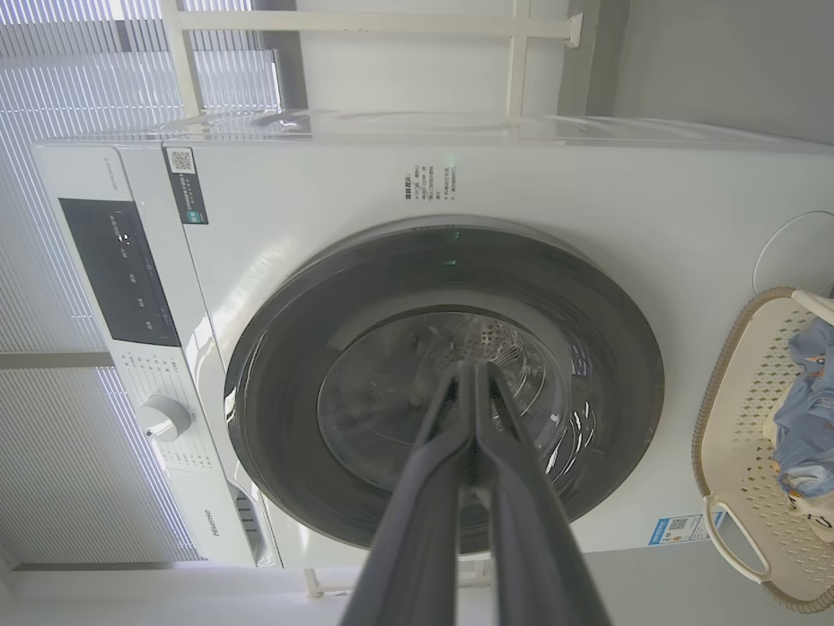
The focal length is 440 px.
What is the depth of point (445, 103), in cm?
122.9
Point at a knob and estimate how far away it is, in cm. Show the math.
Pixel: (162, 418)
Endpoints: (146, 401), (179, 435)
Apparent size = √((179 − 146)² + (435 − 401)²) = 47 px
Physical size ≈ 5.3 cm
Distance = focal length × physical size ÷ apparent size = 440 × 5.3 ÷ 47 = 49.6 cm
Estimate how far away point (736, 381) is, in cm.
52.9
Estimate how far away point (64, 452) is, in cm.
169.1
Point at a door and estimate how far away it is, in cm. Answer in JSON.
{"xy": [624, 375], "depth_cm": 47.5}
